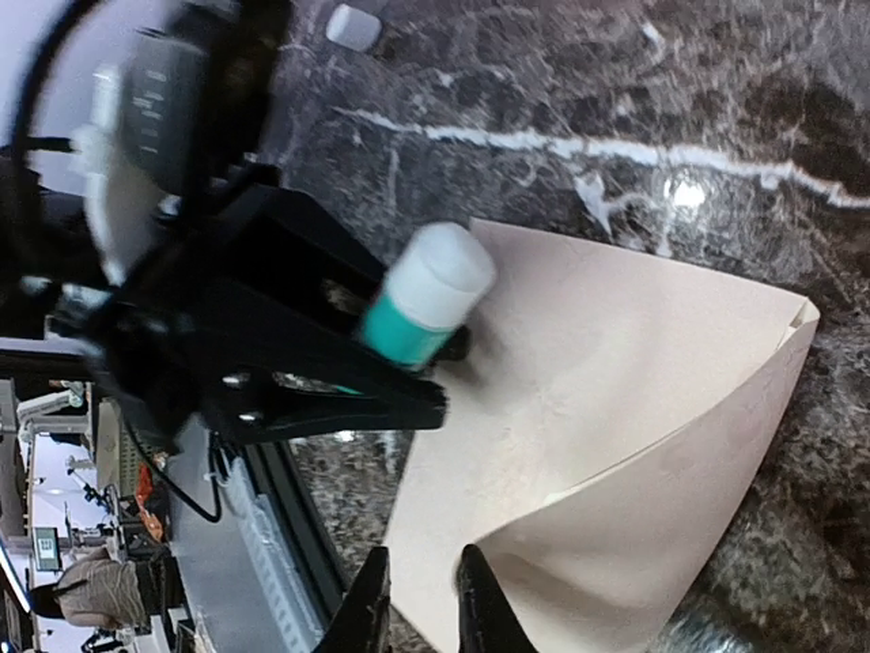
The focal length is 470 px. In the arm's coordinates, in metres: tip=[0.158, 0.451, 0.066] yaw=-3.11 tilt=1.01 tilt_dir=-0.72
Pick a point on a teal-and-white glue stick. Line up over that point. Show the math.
Teal-and-white glue stick: pixel (442, 275)
Where the gripper would land: (552, 521)
Offset right in the image ≈ 0.001 m
Offset up in the image ≈ 0.065 m
Image right, in the arm's axes = (cos(yaw), sin(yaw)) = (cos(-3.11), sin(-3.11)) = (-1.000, -0.032)
Image up, in the arm's axes = (-sin(yaw), cos(yaw)) = (0.032, -1.000)
Move = offset right × image right + offset up × image up = 0.001 × (-1.000, -0.032) + 0.065 × (0.032, -1.000) = (0.001, -0.065) m
Target = tip + move = (0.158, 0.451) + (0.001, -0.065) = (0.159, 0.386) m
Length of the move = √(0.001² + (-0.065)²) = 0.065 m
Lined up already (within 0.02 m)? 0.065 ≥ 0.02, so no
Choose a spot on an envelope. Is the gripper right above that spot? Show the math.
Envelope: pixel (620, 391)
Where the gripper would land: (552, 521)
Offset right in the image ≈ 0.023 m
Offset up in the image ≈ 0.037 m
Image right, in the arm's axes = (cos(yaw), sin(yaw)) = (cos(-3.11), sin(-3.11)) = (-1.000, -0.032)
Image up, in the arm's axes = (-sin(yaw), cos(yaw)) = (0.032, -1.000)
Move = offset right × image right + offset up × image up = 0.023 × (-1.000, -0.032) + 0.037 × (0.032, -1.000) = (-0.022, -0.038) m
Target = tip + move = (0.158, 0.451) + (-0.022, -0.038) = (0.136, 0.413) m
Length of the move = √((-0.022)² + (-0.038)²) = 0.044 m
Lined up (within 0.02 m)? 0.044 ≥ 0.02, so no
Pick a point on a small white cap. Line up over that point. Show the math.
Small white cap: pixel (351, 27)
Where the gripper would land: (552, 521)
Offset right in the image ≈ -0.093 m
Offset up in the image ≈ 0.237 m
Image right, in the arm's axes = (cos(yaw), sin(yaw)) = (cos(-3.11), sin(-3.11)) = (-1.000, -0.032)
Image up, in the arm's axes = (-sin(yaw), cos(yaw)) = (0.032, -1.000)
Move = offset right × image right + offset up × image up = -0.093 × (-1.000, -0.032) + 0.237 × (0.032, -1.000) = (0.101, -0.234) m
Target = tip + move = (0.158, 0.451) + (0.101, -0.234) = (0.259, 0.217) m
Length of the move = √(0.101² + (-0.234)²) = 0.255 m
Lined up already (within 0.02 m)? 0.255 ≥ 0.02, so no
